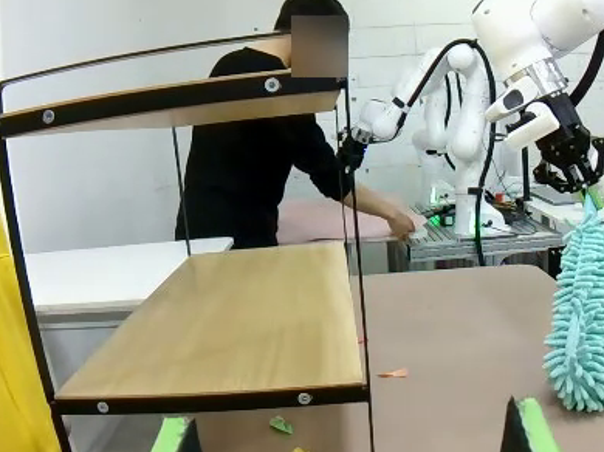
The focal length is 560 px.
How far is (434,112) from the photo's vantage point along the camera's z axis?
2729 mm

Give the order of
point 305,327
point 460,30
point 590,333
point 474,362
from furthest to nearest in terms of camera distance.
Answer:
point 460,30
point 474,362
point 590,333
point 305,327

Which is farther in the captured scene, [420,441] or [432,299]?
[432,299]

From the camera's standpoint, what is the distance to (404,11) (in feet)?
11.34

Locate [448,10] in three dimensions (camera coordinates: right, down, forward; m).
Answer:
(0.955, -1.447, 3.447)

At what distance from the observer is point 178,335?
420mm

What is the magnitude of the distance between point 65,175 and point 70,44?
0.64 meters

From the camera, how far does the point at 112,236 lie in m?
2.66

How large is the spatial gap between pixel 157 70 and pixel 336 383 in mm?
3559

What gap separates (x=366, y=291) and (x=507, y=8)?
0.55 meters

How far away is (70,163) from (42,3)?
2.305 ft

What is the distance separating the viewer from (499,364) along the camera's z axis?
0.65 metres

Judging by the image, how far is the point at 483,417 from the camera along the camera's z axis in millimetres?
537

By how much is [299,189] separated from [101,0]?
5.603ft

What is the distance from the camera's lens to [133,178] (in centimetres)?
302.1

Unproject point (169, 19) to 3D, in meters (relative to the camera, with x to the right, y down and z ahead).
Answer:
(-0.872, -1.373, 3.465)

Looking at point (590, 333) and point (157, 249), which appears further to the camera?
point (157, 249)

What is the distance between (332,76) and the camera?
0.930ft

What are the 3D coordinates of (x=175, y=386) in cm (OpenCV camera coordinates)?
(-7.9, 9.8, 33.0)

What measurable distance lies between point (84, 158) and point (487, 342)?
2.17 m

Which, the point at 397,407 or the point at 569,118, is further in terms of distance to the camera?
the point at 569,118

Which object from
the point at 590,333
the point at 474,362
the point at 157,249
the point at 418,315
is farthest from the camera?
the point at 157,249

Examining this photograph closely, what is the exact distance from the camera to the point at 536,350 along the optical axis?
26.63 inches
